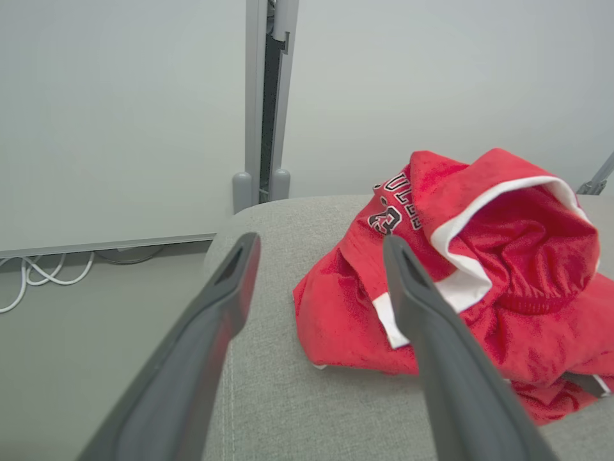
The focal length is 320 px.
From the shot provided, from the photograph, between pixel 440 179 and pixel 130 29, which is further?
pixel 130 29

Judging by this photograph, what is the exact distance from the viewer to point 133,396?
2.32 inches

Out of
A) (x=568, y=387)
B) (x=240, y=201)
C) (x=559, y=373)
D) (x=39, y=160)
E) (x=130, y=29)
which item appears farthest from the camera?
(x=240, y=201)

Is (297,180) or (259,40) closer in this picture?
(259,40)

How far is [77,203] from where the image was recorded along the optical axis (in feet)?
1.94

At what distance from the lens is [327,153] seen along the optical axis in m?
0.66

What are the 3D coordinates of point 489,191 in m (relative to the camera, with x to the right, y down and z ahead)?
(0.101, -0.022, 0.168)

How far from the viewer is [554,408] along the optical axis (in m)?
0.20

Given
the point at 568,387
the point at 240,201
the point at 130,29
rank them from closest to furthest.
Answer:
the point at 568,387 → the point at 130,29 → the point at 240,201

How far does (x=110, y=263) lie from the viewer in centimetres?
72.6

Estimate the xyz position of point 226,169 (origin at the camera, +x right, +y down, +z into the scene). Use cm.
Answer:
(-15.8, -11.9, 62.5)

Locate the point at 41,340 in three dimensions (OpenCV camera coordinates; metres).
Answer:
(-0.481, 0.200, 0.576)

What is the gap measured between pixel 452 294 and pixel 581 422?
0.485 ft

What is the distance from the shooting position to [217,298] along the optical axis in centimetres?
8.0

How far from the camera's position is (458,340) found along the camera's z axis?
0.07 m

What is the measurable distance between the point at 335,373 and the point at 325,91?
497 mm

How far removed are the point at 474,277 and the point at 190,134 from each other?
0.53 metres

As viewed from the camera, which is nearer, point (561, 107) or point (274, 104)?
point (274, 104)

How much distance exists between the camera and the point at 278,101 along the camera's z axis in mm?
563

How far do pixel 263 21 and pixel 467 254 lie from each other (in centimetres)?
47.2

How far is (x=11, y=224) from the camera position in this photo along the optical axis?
585 millimetres

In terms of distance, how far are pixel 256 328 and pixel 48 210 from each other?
21.80 inches

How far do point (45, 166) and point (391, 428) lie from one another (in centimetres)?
64.1
